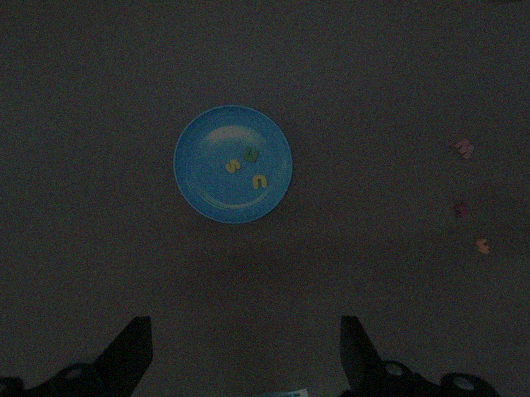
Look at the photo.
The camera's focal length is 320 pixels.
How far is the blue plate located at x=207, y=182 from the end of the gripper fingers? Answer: 41.1 cm
